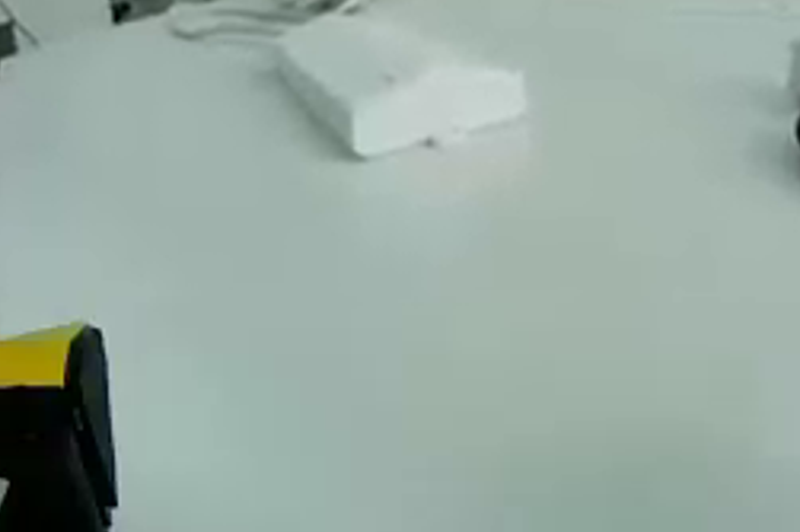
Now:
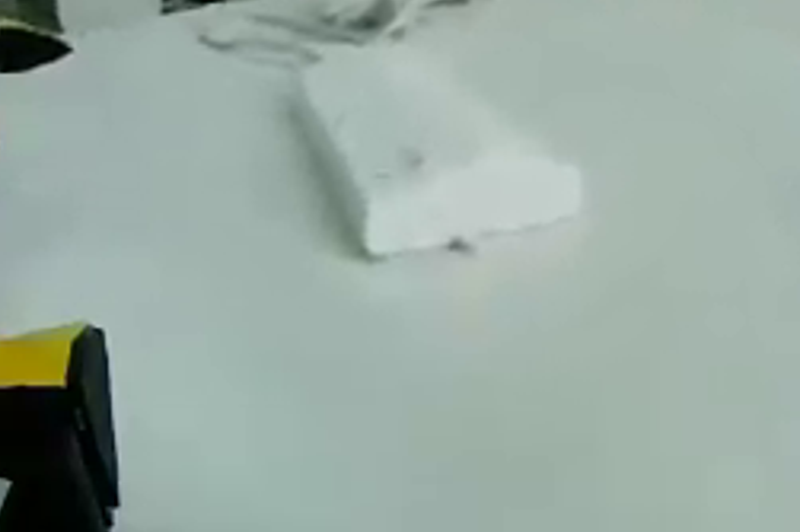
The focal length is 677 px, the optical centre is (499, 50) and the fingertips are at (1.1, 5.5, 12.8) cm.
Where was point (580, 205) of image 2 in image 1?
[528, 107]
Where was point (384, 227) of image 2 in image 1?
[367, 132]
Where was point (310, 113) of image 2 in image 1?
[290, 65]
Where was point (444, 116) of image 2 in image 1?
[408, 51]
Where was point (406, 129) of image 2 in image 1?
[377, 63]
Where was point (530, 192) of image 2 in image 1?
[488, 96]
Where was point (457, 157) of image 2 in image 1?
[425, 73]
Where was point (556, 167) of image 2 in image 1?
[507, 75]
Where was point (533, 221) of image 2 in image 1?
[493, 120]
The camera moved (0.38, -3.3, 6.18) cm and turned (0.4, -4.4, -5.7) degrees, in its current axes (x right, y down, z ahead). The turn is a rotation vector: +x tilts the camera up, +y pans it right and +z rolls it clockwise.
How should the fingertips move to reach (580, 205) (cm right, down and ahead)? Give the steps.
Same point in image 1: (528, 107)
Lens distortion: small
Corrected for the turn = (528, 107) rotated by (-0.4, 4.4, 5.7) degrees = (574, 117)
Disparity in y = 117 - 205 = -88 px
Pixels from centre = 117 - 50 = 67 px
Depth = (focal length * move down - pixels from centre * move ahead) / disparity = (677 * (-3.3) - 67 * 6.18) / (-88) = (-2234.1 - 414.06) / (-88) = -2648.16 / (-88) = 30.1 cm
Right of the camera ≈ 3.7 cm
Down from the camera ≈ 7.0 cm
Offset = (right, down, depth) - fingertips = (3.7, 7.0, 30.1) - (1.1, 5.5, 12.8) = (2.6, 1.5, 17.3) cm
Between the fingers? no
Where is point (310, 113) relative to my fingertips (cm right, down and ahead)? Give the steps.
Same point in image 1: (290, 65)
Lens distortion: small
Corrected for the turn = (290, 65) rotated by (-0.4, 4.4, 5.7) degrees = (345, 52)
Disparity in y = 52 - 113 = -61 px
Pixels from centre = 52 - 50 = 2 px
Depth = (focal length * move down - pixels from centre * move ahead) / disparity = (677 * (-3.3) - 2 * 6.18) / (-61) = (-2234.1 - 12.36) / (-61) = -2246.46 / (-61) = 36.8 cm
Right of the camera ≈ -10.5 cm
Down from the camera ≈ 3.5 cm
Offset = (right, down, depth) - fingertips = (-10.5, 3.5, 36.8) - (1.1, 5.5, 12.8) = (-11.6, -2.0, 24.0) cm
Between the fingers? no
